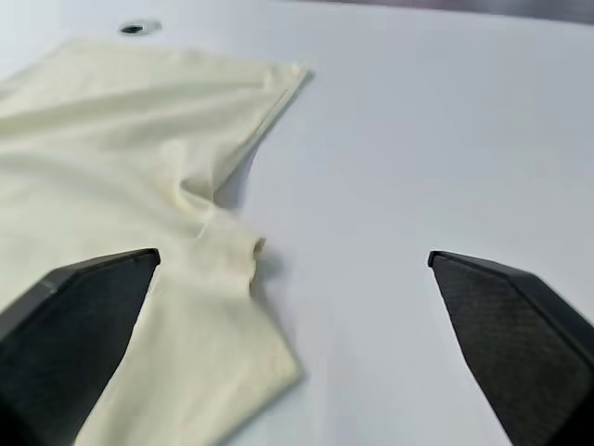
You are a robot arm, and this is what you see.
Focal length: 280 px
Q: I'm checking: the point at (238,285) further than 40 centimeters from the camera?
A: nope
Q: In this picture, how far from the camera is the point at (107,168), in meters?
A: 0.227
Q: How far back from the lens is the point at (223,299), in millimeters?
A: 163
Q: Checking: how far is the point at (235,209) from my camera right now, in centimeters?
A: 20.5
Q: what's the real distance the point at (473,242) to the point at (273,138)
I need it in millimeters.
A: 176
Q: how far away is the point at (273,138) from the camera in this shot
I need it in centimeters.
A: 24.9
